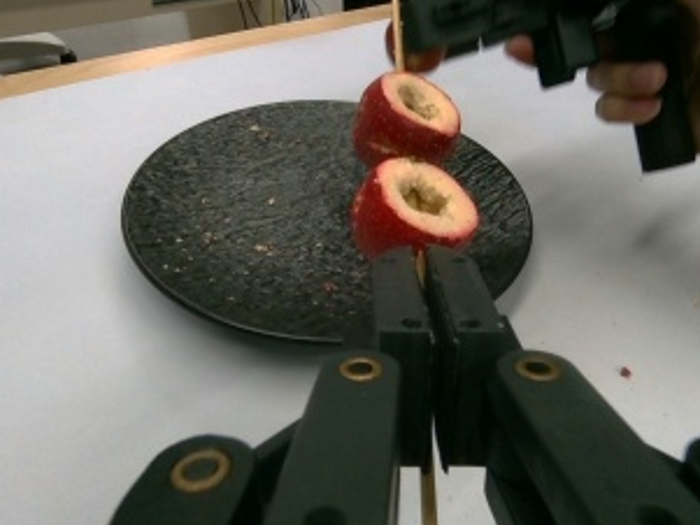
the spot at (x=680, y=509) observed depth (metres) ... 0.05
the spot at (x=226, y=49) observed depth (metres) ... 0.48
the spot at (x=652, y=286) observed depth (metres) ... 0.26
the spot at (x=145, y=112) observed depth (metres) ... 0.36
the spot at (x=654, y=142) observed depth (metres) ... 0.23
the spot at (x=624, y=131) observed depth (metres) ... 0.39
